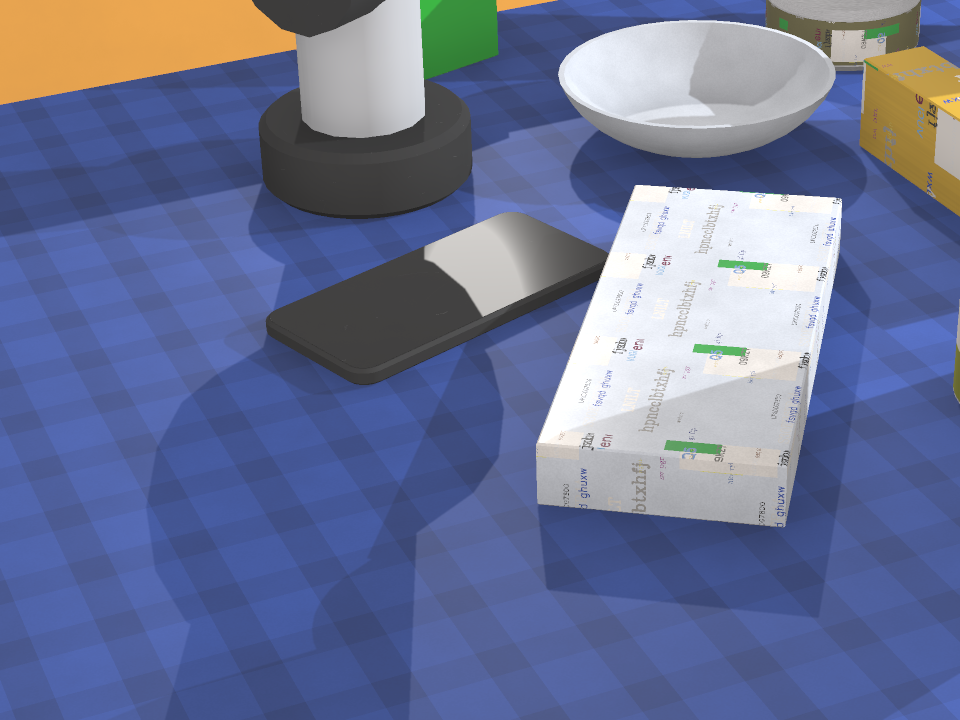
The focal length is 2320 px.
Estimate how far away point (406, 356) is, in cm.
99.7
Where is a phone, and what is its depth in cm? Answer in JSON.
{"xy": [436, 297], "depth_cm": 104.0}
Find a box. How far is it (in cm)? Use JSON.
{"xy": [695, 359], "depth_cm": 94.4}
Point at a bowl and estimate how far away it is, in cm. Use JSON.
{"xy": [696, 85], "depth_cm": 124.0}
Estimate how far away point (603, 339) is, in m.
0.961
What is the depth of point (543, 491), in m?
0.902
